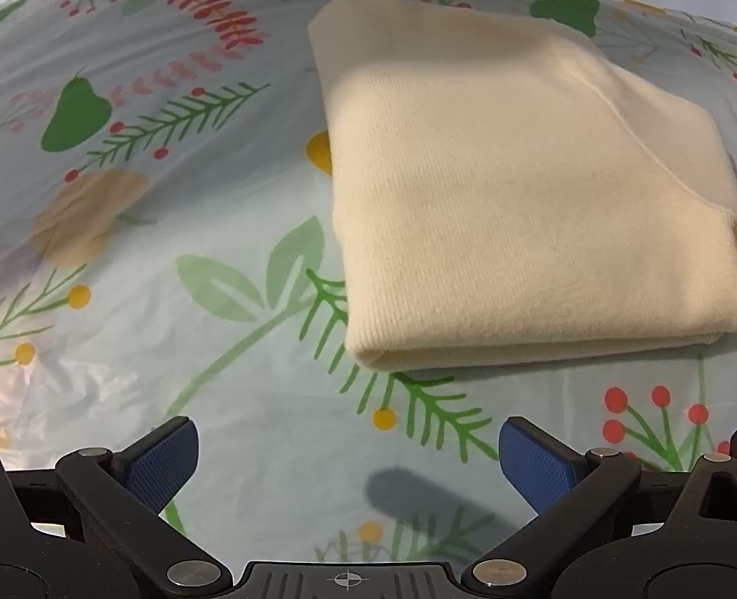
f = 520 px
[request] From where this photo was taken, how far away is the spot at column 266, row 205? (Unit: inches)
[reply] 10.8 in
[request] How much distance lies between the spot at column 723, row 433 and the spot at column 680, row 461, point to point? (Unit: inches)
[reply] 1.1 in
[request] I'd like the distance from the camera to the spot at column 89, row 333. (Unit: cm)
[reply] 23.3 cm
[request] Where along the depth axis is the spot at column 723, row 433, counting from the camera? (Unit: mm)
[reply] 201 mm
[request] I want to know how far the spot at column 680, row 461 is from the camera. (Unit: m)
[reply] 0.201 m
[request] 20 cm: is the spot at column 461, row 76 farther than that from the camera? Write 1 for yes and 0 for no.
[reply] 1
